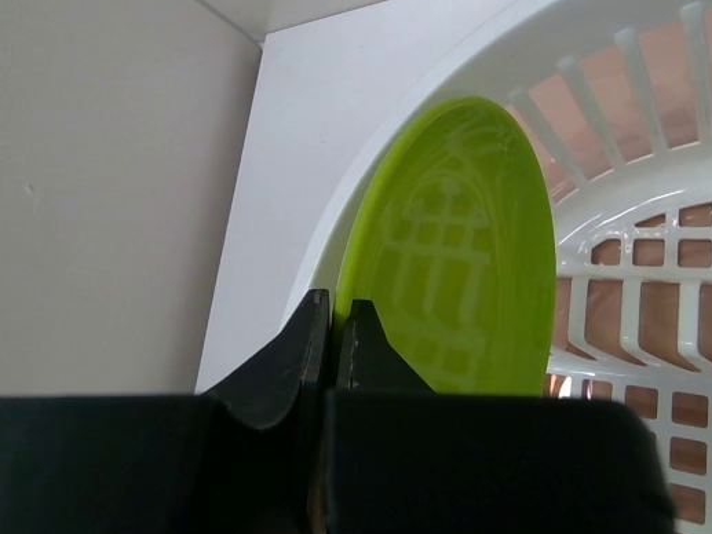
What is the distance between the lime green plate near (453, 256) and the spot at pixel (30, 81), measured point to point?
0.358m
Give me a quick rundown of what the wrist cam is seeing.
A black two-finger gripper is at the rim of a shiny lime green plate. The plate is standing on edge inside a white slotted plastic basket or rack. A white surface and a plain pale wall are on the left.
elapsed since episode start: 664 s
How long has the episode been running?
664 s
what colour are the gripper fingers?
The gripper fingers are black.
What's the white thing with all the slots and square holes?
It's a plastic basket or dish rack.
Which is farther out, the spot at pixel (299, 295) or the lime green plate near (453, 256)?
The spot at pixel (299, 295)
